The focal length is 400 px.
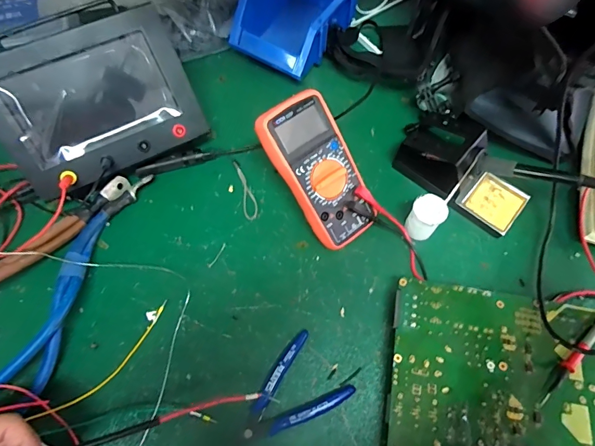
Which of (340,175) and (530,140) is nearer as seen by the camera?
(340,175)

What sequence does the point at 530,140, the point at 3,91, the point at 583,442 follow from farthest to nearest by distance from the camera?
the point at 530,140
the point at 3,91
the point at 583,442

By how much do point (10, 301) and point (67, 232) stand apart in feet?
0.304

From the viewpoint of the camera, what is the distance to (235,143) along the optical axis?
55.0 cm

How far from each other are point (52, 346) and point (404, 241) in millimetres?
393

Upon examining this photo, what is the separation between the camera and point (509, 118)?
49.3 cm

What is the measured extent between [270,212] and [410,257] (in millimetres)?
177

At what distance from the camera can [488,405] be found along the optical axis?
0.364m

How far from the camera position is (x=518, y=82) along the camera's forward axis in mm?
476

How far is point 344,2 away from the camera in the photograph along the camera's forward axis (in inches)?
23.03

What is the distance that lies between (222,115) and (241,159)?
8.8cm

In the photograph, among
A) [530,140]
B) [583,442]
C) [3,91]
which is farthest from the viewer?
[530,140]

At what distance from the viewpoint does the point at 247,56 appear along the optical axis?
1.965 ft

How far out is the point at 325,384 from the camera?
406 millimetres

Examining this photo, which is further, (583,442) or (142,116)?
(142,116)

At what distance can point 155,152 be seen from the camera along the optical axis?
0.482 meters

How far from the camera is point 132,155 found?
0.473 m

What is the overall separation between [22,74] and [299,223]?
0.329 m

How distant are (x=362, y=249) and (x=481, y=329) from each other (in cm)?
15.2

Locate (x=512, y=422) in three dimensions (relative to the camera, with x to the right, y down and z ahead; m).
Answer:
(0.197, 0.184, 0.357)

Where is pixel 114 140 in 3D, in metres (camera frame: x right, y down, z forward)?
(-0.209, -0.095, 0.460)

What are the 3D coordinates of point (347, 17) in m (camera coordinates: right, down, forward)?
(0.075, -0.310, 0.597)

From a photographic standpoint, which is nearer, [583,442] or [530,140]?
[583,442]
